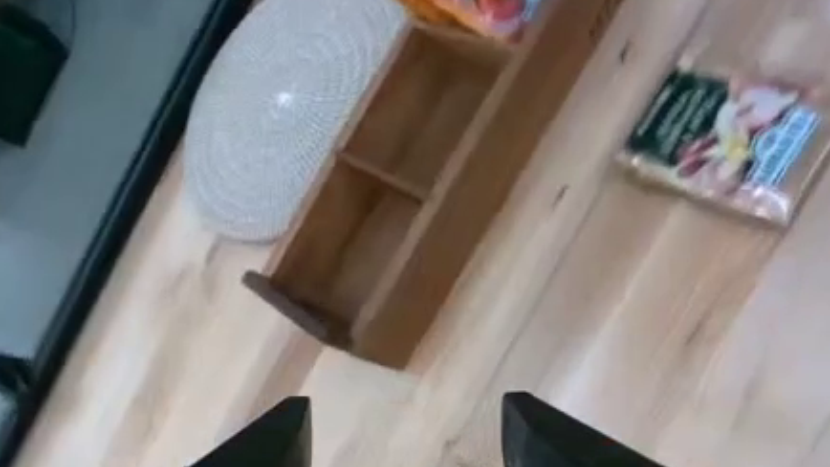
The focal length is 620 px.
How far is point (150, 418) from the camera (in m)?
0.436
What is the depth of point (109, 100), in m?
2.364
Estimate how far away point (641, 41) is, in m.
0.295
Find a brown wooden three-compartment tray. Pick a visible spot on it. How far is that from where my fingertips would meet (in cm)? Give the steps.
Where the fingertips would meet: at (411, 426), depth ≈ 11.0 cm
Brown wooden three-compartment tray: at (326, 282), depth ≈ 35.7 cm
Forward = object depth − fingertip depth = 35.7 − 11.0 = 24.7 cm
Right of the fingertips ≈ -2.6 cm
Down from the fingertips ≈ -4.0 cm
Straight-line distance = √(forward² + right² + down²) = √(24.7² + (-2.6)² + (-4.0)²) = 25.2 cm
